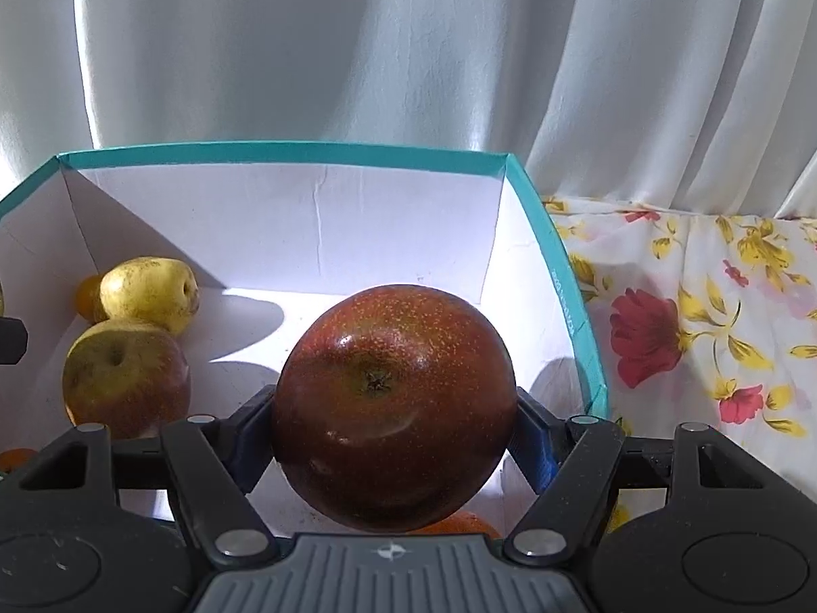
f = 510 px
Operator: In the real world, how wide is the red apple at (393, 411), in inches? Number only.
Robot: 2
